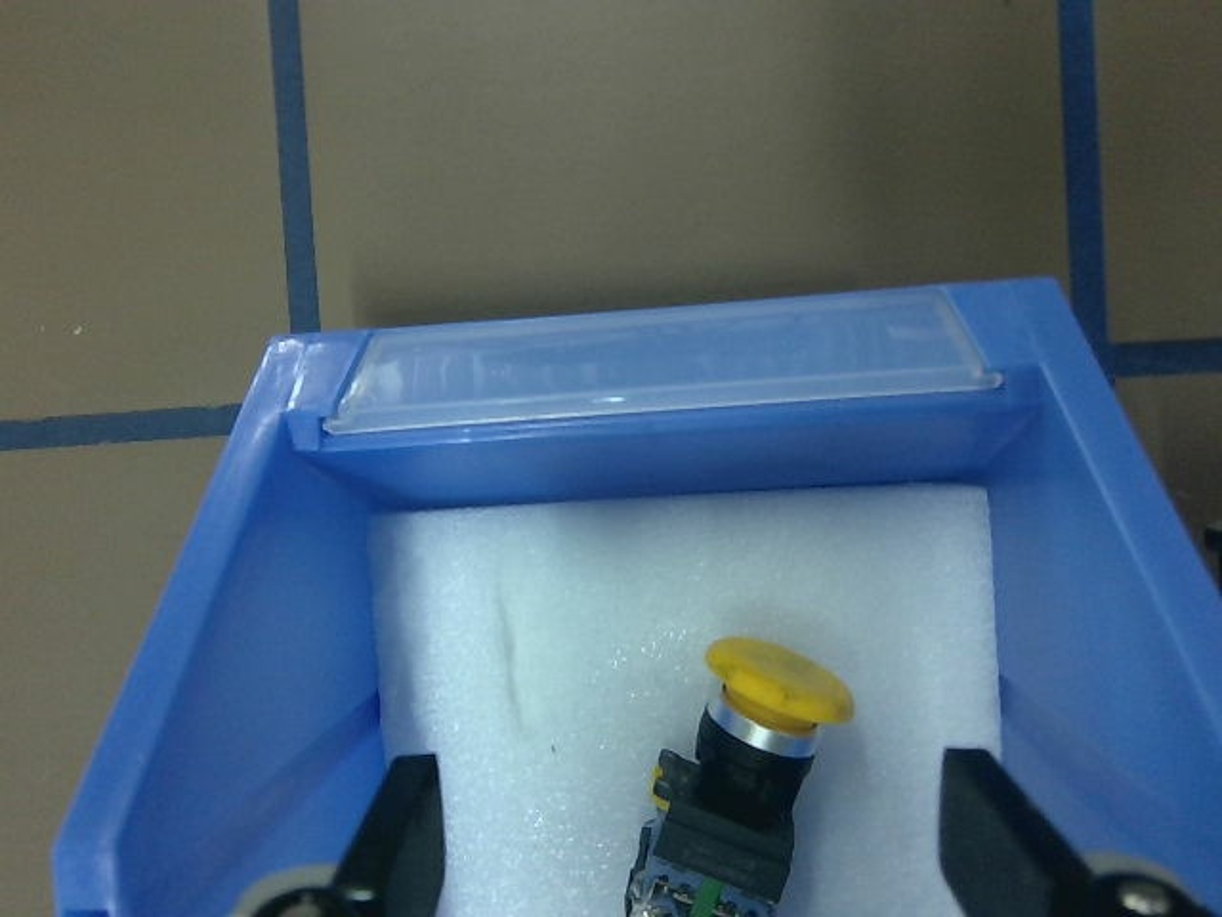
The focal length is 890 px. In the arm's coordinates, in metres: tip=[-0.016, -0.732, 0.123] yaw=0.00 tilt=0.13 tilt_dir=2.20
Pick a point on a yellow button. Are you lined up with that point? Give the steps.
Yellow button: pixel (778, 688)
Where the gripper would land: (687, 665)
Gap right in the image ≈ 0.022 m
Gap up in the image ≈ 0.003 m
Image right, in the arm's axes = (cos(yaw), sin(yaw)) = (cos(0.00), sin(0.00)) = (1.000, 0.000)
Image up, in the arm's axes = (-sin(yaw), cos(yaw)) = (0.000, 1.000)
Move = gap right × image right + gap up × image up = 0.022 × (1.000, 0.000) + 0.003 × (0.000, 1.000) = (0.022, 0.003) m
Target = tip + move = (-0.016, -0.732) + (0.022, 0.003) = (0.006, -0.729) m
Distance to move = √(0.022² + 0.003²) = 0.022 m
Lined up (within 0.02 m)? 0.022 ≥ 0.02, so no
